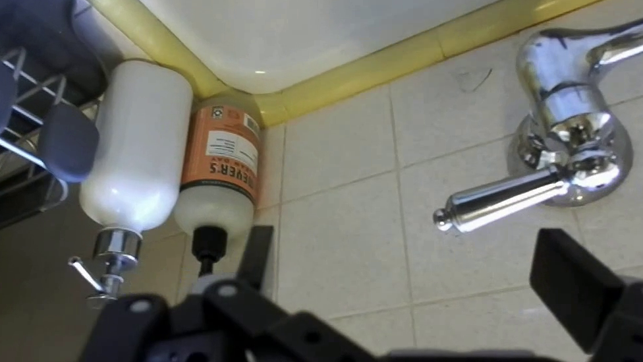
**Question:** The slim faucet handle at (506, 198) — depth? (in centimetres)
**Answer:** 22.6 centimetres

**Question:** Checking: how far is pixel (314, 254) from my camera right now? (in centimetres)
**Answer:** 38.0 centimetres

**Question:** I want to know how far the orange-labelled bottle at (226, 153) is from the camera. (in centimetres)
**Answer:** 40.5 centimetres

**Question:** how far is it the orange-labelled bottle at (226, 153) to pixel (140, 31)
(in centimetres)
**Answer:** 11.9 centimetres

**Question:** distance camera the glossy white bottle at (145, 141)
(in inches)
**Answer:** 14.3 inches

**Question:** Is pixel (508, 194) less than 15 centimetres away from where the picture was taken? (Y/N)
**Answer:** N

